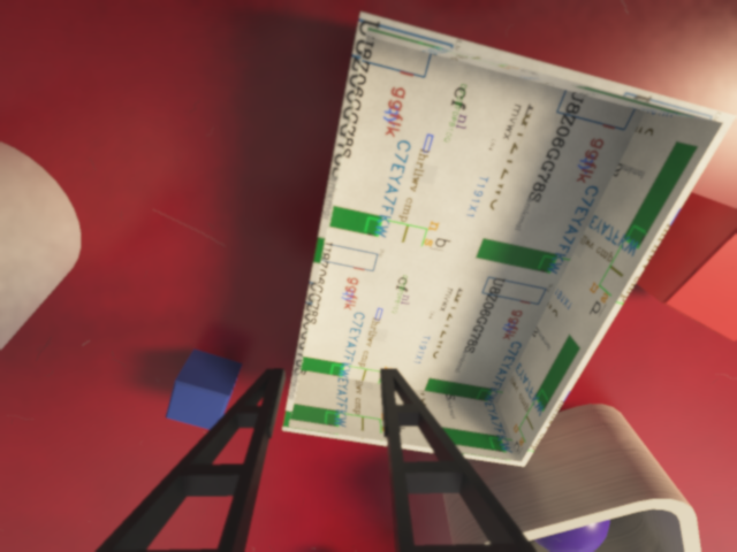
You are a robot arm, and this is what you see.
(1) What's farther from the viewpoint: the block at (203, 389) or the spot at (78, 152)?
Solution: the block at (203, 389)
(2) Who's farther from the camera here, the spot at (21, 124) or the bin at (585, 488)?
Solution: the bin at (585, 488)
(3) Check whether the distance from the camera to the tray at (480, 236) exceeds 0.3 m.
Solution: nope
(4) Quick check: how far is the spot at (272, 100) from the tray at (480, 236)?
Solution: 0.091 m
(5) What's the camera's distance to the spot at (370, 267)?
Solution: 0.164 m
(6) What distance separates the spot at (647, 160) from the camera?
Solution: 0.132 m
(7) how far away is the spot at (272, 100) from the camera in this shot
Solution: 0.137 m
